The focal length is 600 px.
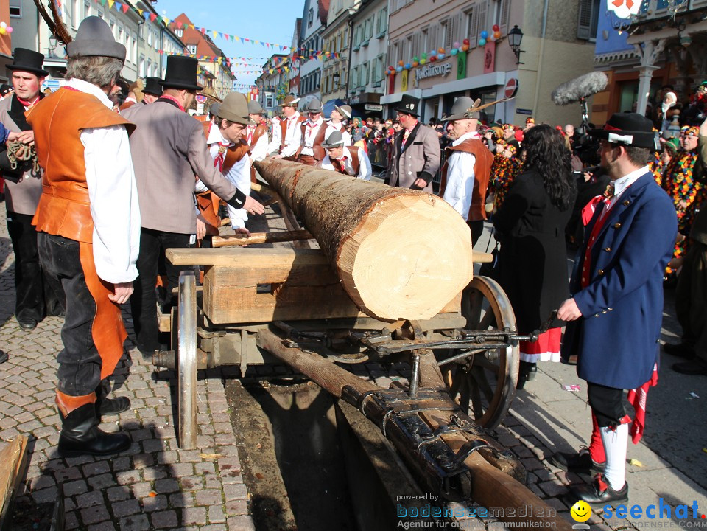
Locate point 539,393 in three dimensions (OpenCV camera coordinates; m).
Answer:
(1.36, 0.94, 4.41)

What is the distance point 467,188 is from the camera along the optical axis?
497 cm

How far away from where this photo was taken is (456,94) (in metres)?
26.4

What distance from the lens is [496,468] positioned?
1.86 m

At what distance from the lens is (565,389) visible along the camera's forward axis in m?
4.53

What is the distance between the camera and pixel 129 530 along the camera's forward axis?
2505mm

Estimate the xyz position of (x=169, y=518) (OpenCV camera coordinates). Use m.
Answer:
(-0.81, 1.11, 2.60)

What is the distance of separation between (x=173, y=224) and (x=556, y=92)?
10.1 meters

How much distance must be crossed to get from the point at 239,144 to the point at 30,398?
11.1 ft

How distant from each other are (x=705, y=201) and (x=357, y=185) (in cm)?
376

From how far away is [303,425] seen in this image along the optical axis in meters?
4.18

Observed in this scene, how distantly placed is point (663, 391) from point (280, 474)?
2950 mm

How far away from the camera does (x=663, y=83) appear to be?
15.4 meters

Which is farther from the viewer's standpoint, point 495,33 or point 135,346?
point 495,33

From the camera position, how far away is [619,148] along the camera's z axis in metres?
2.96

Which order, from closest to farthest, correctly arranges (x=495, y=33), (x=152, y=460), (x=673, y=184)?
(x=152, y=460) → (x=673, y=184) → (x=495, y=33)

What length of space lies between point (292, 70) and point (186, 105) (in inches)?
2531

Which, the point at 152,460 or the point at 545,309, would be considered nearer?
the point at 152,460

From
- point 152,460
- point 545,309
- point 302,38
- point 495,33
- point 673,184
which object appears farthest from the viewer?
point 302,38

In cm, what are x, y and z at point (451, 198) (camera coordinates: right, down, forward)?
(82, -56, 502)

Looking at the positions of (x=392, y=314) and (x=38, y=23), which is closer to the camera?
(x=392, y=314)

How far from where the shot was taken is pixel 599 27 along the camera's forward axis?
56.6 ft

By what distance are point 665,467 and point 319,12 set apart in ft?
188
